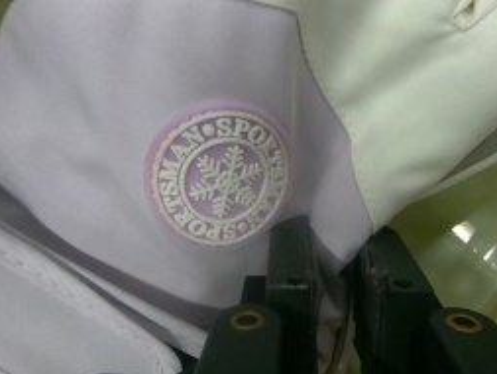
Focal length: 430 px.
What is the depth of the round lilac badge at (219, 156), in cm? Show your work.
True size: about 2.8 cm
Edges: (219, 109), (219, 245)
Size in the image = 245 - 109 = 136 px
Depth = focal length * true size / size in the image = 430 * 2.8 / 136 = 8.9 cm
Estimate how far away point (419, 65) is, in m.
0.083
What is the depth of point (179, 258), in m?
0.090
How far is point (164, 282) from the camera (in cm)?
9.1
